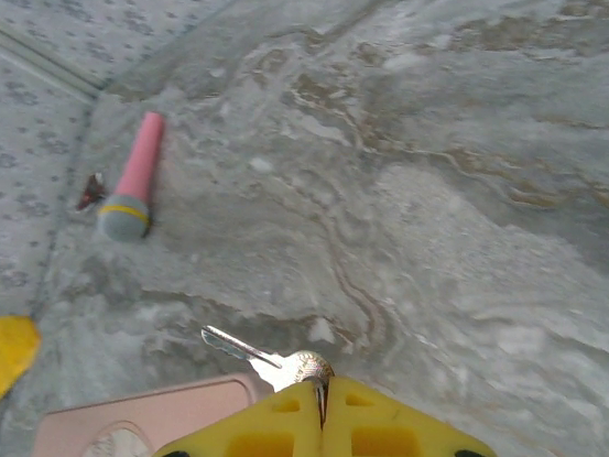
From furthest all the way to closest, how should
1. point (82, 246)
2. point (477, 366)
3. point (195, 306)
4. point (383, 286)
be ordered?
1. point (82, 246)
2. point (195, 306)
3. point (383, 286)
4. point (477, 366)

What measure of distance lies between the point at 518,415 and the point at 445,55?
248 millimetres

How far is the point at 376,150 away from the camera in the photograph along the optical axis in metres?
0.330

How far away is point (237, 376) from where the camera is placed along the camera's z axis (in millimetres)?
228

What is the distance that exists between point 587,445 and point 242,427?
0.199m

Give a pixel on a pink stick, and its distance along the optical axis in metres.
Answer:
[133, 181], 0.503 metres

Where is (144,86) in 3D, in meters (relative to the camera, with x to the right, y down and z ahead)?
(-0.236, -0.210, 0.648)

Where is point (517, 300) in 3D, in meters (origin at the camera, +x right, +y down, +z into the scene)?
(0.117, 0.040, 0.232)

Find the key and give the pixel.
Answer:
(261,355)

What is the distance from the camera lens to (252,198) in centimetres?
40.4

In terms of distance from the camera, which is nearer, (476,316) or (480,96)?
(476,316)

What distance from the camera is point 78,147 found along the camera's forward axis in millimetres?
777

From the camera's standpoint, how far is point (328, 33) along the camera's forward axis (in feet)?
1.360

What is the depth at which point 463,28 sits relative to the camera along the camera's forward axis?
317 millimetres

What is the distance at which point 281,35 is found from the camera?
1.521 ft

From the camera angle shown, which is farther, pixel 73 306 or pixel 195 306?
pixel 73 306

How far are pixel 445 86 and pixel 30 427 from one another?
604 millimetres

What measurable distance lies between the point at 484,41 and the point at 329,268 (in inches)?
7.68

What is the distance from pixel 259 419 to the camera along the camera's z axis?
0.073 meters
